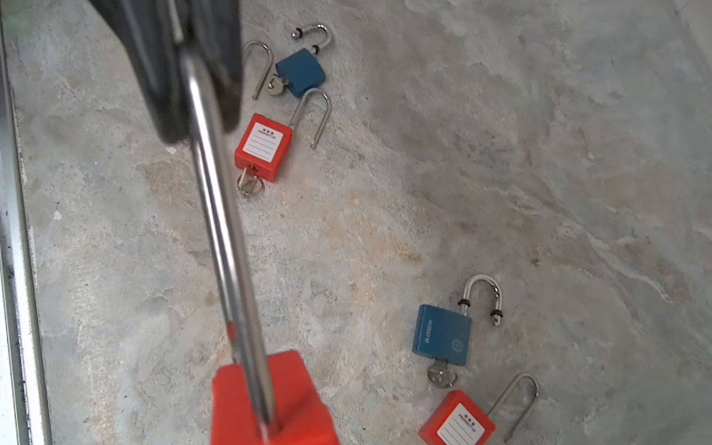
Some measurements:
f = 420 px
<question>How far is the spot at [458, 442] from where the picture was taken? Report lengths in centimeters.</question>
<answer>Approx. 32.2 cm</answer>
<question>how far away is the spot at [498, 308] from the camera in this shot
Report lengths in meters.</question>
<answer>Approx. 0.384 m</answer>
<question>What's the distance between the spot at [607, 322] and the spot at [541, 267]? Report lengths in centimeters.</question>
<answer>Approx. 7.4 cm</answer>
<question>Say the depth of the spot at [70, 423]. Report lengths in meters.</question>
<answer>Approx. 0.284 m</answer>
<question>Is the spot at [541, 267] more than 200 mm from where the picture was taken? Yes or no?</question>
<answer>Yes</answer>
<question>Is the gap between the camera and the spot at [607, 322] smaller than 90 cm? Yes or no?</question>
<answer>Yes</answer>
